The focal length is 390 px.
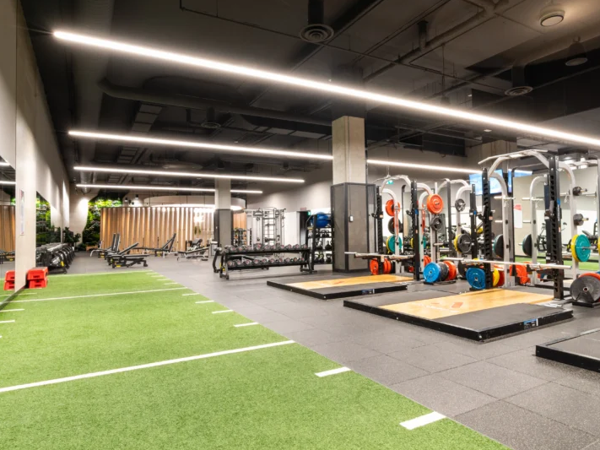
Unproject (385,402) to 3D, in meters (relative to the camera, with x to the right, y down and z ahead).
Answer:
(0.53, 1.10, 2.47)

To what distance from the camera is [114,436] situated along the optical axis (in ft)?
7.01

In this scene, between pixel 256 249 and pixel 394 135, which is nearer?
pixel 256 249

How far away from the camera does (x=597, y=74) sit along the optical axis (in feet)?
28.3

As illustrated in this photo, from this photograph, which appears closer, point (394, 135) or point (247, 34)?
point (247, 34)

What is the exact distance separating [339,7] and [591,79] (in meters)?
6.38

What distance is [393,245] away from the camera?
29.4 feet

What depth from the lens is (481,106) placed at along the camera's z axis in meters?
10.2

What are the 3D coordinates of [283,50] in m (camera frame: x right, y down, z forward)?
(-0.31, -3.48, 7.81)

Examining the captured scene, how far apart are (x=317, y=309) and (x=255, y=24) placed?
4.87m

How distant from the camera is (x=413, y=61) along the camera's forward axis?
318 inches

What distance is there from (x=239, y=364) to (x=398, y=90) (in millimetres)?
8871

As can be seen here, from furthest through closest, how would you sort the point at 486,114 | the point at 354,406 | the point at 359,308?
the point at 486,114
the point at 359,308
the point at 354,406

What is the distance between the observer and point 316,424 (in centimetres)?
221

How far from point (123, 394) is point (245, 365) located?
3.00 feet

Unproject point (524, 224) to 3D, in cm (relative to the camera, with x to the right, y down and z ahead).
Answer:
(835, -4, 1447)

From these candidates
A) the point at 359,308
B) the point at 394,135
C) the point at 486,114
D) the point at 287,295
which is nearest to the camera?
the point at 359,308

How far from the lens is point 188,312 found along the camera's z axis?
17.7 feet

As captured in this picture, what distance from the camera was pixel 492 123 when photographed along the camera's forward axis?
9.16 meters

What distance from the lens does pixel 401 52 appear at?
7970 millimetres

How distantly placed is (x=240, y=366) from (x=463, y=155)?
1577cm

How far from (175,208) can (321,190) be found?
393 inches

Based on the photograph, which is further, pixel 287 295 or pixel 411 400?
pixel 287 295
